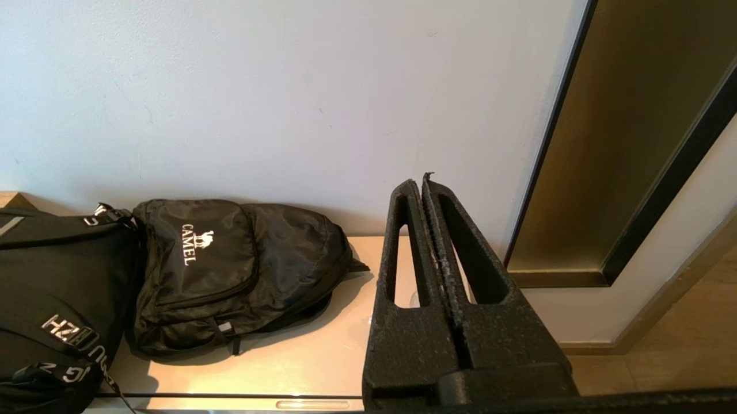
What's the depth of the spot at pixel x=251, y=337 in this frame (cm)?
=> 71.2
Please tell me the depth of the spot at pixel x=46, y=23 as seen from the camera. I need it in cm.
=> 54.8
What distance is the spot at pixel x=661, y=214 from the camera at (cm)?
=> 84.4
Give me the depth of the spot at pixel x=705, y=168. I need it in cm.
=> 77.9
Work out how far the spot at pixel x=365, y=176 is from the camera's viewpoint. I need it in cm.
=> 76.4
Range to the spot at pixel x=288, y=311 (cm)?
=> 68.5
camera to the spot at pixel x=549, y=238 distance pls
I need it in cm.
=> 94.6
